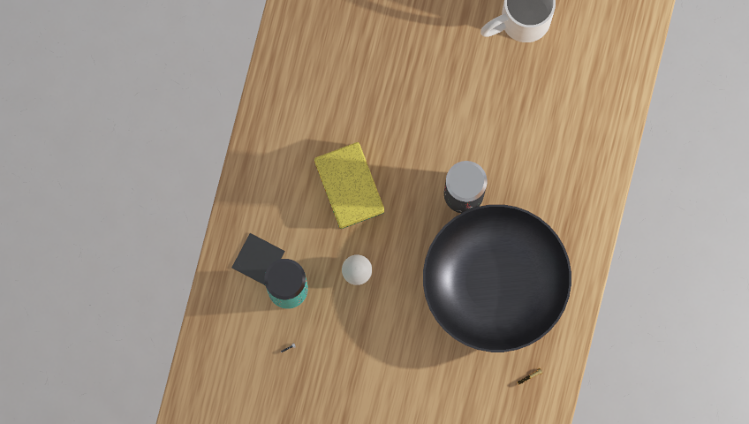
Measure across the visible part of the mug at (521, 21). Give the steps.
Actual size ≈ 8.0 cm
Edges: (489, 21), (550, 21)
Size in the image = 550 − 489 = 61 px
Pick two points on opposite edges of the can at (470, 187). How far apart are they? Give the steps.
Actual size ≈ 5.2 cm
Edges: (445, 183), (485, 190)
Size in the image = √((485 − 445)² + (190 − 183)²) = 41 px
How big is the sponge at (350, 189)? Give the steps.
Actual size ≈ 9.8 cm
Edges: (336, 150), (362, 220)
Size in the image = √((362 − 336)² + (220 − 150)²) = 75 px
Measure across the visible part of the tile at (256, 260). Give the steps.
Actual size ≈ 5.1 cm
Edges: (248, 277), (267, 242)
Size in the image = √((267 − 248)² + (277 − 242)²) = 40 px
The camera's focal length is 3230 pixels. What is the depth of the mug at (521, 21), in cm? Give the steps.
Distance = focal length × actual size ÷ size in the image = 3230 × 8.0 ÷ 61 = 423.6 cm
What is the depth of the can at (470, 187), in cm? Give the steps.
Distance = focal length × actual size ÷ size in the image = 3230 × 5.2 ÷ 41 = 409.7 cm
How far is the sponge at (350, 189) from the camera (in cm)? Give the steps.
Distance = focal length × actual size ÷ size in the image = 3230 × 9.8 ÷ 75 = 422.1 cm
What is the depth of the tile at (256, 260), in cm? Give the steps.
Distance = focal length × actual size ÷ size in the image = 3230 × 5.1 ÷ 40 = 411.8 cm
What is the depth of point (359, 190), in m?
4.245
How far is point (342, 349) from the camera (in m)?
4.250
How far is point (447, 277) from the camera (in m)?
4.250
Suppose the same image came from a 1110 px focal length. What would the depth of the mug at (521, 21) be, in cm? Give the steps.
Distance = focal length × actual size ÷ size in the image = 1110 × 8.0 ÷ 61 = 145.6 cm
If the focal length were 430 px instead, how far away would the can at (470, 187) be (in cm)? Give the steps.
Distance = focal length × actual size ÷ size in the image = 430 × 5.2 ÷ 41 = 54.5 cm
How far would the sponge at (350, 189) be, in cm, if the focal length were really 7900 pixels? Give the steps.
Distance = focal length × actual size ÷ size in the image = 7900 × 9.8 ÷ 75 = 1032.3 cm
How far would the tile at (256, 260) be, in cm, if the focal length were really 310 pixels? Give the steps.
Distance = focal length × actual size ÷ size in the image = 310 × 5.1 ÷ 40 = 39.5 cm
